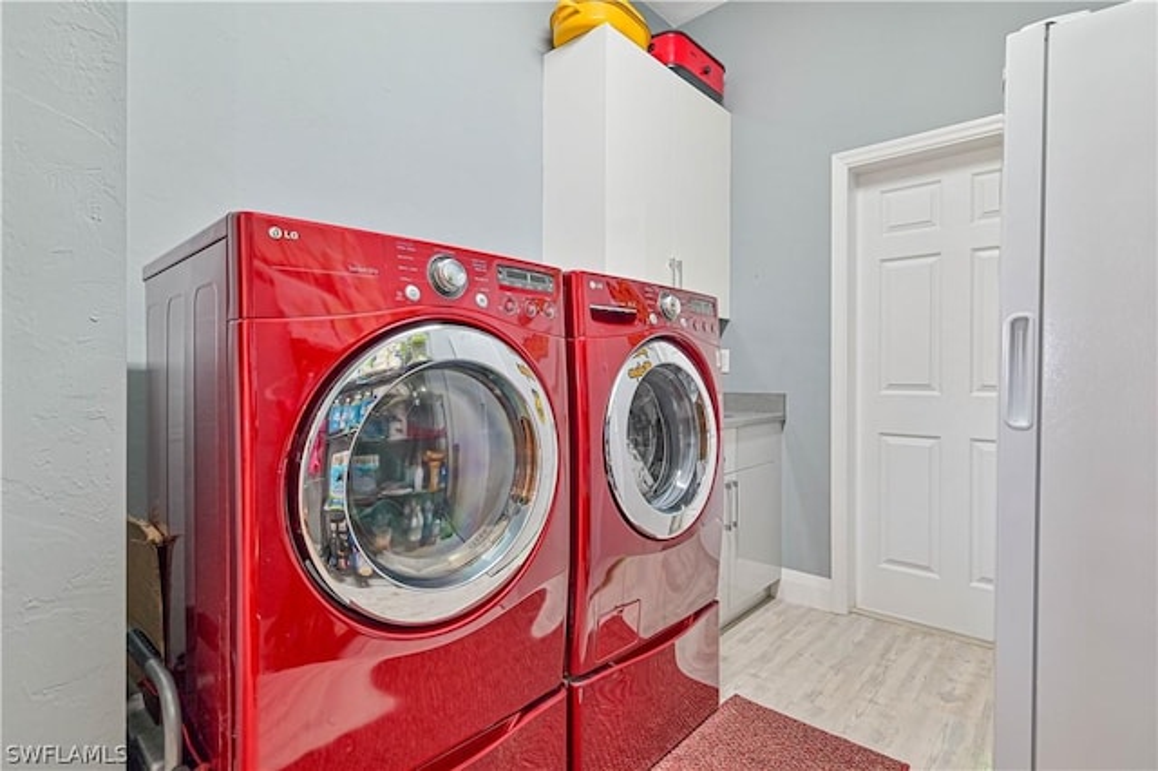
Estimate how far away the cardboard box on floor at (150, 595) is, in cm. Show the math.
Edges: (129, 516), (164, 657)
Physical span ≈ 27.2 cm
Span in the image = √((164 − 129)² + (657 − 516)²) = 145 px
Focal length ≈ 610 px
Depth = focal length × physical span / span in the image = 610 × 27.2 / 145 = 114.4 cm
